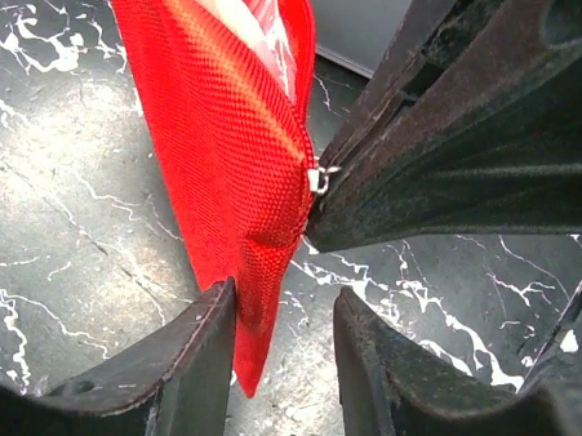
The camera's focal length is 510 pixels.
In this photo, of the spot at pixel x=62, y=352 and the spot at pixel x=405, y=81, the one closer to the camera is the spot at pixel x=405, y=81.
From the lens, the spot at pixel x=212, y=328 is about 4.3 inches away.
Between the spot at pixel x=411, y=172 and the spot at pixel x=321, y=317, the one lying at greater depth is the spot at pixel x=321, y=317.
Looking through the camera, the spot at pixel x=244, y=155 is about 4.2 inches away.
